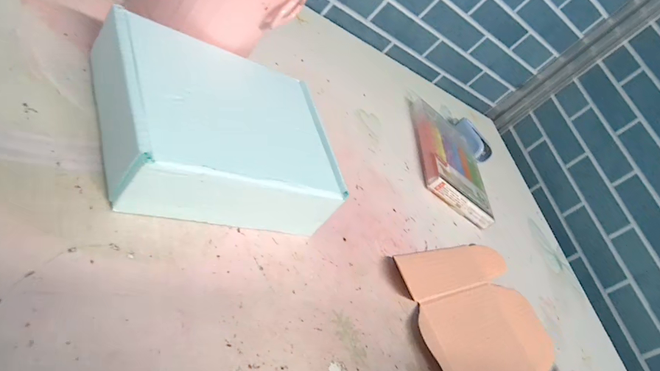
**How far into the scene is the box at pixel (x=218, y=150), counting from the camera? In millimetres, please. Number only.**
281

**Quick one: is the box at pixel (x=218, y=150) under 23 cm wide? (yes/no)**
Yes.

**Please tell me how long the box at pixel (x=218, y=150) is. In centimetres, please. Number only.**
15.7

